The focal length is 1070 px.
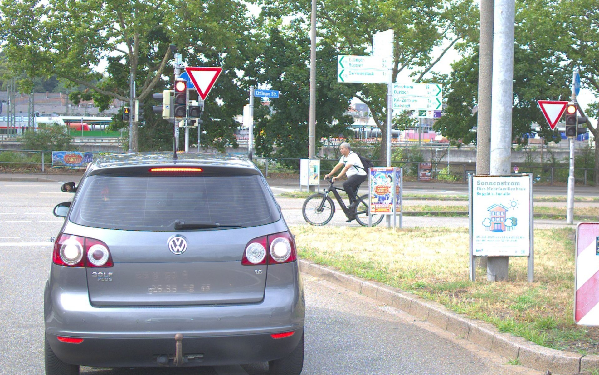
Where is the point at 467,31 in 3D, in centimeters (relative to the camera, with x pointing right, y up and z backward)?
(780, 691, -4902)

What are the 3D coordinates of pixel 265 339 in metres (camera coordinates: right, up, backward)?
(-0.20, -0.96, -6.66)

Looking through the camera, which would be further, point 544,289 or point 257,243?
point 544,289

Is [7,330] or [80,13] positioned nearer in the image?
[7,330]

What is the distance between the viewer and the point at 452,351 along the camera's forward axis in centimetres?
852

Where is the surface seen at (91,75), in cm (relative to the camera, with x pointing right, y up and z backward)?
(-840, 440, -4367)

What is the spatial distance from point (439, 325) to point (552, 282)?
2339 mm

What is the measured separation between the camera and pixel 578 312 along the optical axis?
9250mm

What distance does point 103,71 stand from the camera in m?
48.1

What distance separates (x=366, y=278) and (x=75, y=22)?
35908mm

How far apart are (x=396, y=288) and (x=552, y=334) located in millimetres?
3133

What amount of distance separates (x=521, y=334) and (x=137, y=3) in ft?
122

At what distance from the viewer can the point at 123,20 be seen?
46.2 meters

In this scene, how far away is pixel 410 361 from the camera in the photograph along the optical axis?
8.03m

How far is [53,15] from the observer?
43642mm

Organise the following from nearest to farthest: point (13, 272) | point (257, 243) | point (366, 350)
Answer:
point (257, 243)
point (366, 350)
point (13, 272)

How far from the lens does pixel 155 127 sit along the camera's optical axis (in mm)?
47145

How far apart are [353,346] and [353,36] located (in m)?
44.7

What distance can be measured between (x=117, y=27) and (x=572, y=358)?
4110 centimetres

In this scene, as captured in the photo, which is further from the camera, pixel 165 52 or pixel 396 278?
pixel 165 52

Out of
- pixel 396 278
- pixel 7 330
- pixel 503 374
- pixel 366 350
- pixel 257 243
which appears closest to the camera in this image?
pixel 257 243

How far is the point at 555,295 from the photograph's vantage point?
1054 centimetres

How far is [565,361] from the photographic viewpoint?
24.8 feet
